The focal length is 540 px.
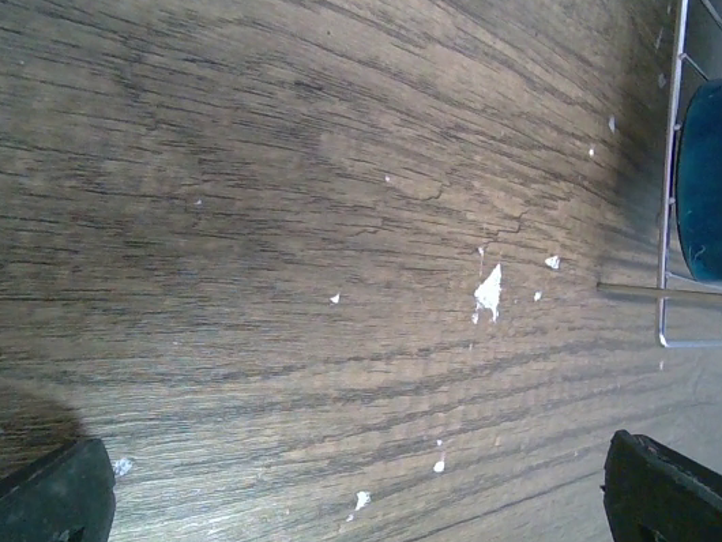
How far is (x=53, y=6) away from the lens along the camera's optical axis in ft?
0.290

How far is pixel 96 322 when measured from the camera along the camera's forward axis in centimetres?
9.6

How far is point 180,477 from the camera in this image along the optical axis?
10.9cm

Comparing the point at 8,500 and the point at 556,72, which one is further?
the point at 556,72

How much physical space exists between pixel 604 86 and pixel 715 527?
0.671 feet

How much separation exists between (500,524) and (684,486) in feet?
0.456

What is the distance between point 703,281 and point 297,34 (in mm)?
205

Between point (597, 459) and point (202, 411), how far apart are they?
20.7 cm

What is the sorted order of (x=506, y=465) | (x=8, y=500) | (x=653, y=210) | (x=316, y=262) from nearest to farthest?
(x=8, y=500) < (x=316, y=262) < (x=506, y=465) < (x=653, y=210)

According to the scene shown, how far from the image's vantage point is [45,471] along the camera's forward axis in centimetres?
7.7

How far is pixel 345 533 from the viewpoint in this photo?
0.142m

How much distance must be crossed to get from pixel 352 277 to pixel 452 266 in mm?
41

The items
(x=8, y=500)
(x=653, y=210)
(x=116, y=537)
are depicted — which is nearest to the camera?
(x=8, y=500)

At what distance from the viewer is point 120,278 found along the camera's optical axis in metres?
0.098

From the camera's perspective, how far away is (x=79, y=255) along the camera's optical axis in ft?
0.307

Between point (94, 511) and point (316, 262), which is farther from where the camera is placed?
point (316, 262)

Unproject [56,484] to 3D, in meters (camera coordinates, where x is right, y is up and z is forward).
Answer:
(-0.045, -0.032, 0.077)

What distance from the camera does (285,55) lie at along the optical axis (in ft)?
0.392

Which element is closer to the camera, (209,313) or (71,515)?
(71,515)

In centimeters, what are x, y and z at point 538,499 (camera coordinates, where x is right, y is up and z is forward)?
(7.1, -9.2, 21.3)

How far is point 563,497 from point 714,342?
178 millimetres

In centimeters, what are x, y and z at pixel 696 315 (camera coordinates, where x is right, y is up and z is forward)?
(21.1, -2.8, 33.5)

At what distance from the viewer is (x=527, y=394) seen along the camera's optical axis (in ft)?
0.661
